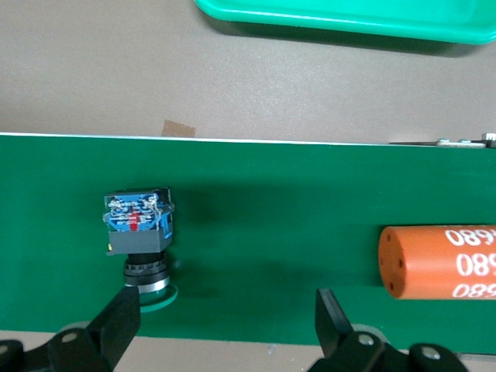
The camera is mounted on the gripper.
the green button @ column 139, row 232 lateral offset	Left by 5 cm
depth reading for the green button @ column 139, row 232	18 cm
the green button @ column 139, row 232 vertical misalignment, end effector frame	Up by 3 cm
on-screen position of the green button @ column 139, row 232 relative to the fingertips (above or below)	Above
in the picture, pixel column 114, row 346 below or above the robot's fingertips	Below
